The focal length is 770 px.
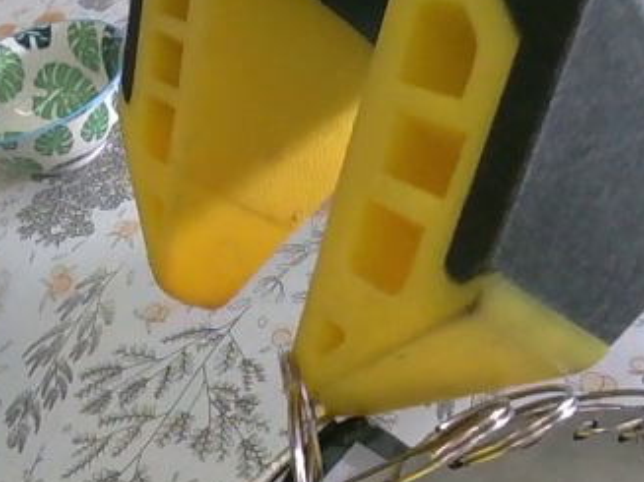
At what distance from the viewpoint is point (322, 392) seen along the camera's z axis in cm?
10.0

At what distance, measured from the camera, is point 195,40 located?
0.399 feet

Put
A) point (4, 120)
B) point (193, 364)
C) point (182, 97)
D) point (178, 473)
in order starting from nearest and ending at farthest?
point (182, 97) → point (178, 473) → point (193, 364) → point (4, 120)

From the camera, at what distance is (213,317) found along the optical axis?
362 millimetres

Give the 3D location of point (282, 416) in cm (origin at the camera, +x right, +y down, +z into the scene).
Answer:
(-1.7, 7.3, 31.7)

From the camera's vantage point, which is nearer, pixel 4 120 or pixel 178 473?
pixel 178 473

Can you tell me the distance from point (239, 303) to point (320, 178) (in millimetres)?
227

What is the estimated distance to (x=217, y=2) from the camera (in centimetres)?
12.1

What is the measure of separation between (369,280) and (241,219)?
48mm

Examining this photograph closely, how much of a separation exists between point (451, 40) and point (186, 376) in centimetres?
27.7

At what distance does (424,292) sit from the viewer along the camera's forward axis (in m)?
0.086

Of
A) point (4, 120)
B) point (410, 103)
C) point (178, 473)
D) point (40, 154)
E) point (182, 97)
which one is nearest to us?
point (410, 103)

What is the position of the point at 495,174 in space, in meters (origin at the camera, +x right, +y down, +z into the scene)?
(0.017, -0.007, 0.078)

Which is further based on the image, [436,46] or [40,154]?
[40,154]

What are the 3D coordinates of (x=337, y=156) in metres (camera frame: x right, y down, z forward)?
(0.003, -0.016, 0.147)

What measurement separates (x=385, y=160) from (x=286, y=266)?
28.9cm

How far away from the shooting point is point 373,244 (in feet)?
0.311

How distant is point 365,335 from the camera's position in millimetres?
93

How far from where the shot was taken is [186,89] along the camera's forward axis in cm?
12.4

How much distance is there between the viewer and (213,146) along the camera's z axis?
0.421ft

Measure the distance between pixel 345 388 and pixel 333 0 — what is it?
0.233ft

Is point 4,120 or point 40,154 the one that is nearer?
point 40,154

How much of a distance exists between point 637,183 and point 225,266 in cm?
7.4
